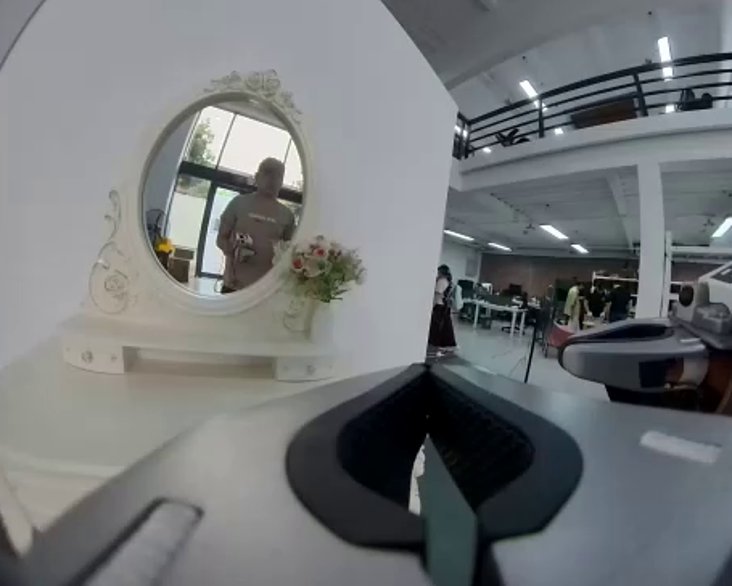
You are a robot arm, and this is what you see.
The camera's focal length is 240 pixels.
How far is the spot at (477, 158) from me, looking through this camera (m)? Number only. 2.822
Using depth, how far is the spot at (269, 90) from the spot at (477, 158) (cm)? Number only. 319.5
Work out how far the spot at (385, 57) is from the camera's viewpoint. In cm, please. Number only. 72.9
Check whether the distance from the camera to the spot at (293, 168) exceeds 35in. No
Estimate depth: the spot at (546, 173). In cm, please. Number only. 201.9
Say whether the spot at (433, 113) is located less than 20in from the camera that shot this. No
